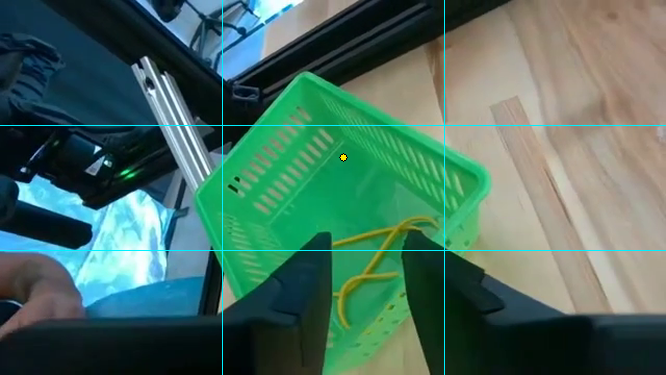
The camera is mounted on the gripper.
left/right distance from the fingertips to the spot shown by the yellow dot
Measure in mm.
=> 7 to the left
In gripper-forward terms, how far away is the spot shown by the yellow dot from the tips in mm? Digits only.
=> 141
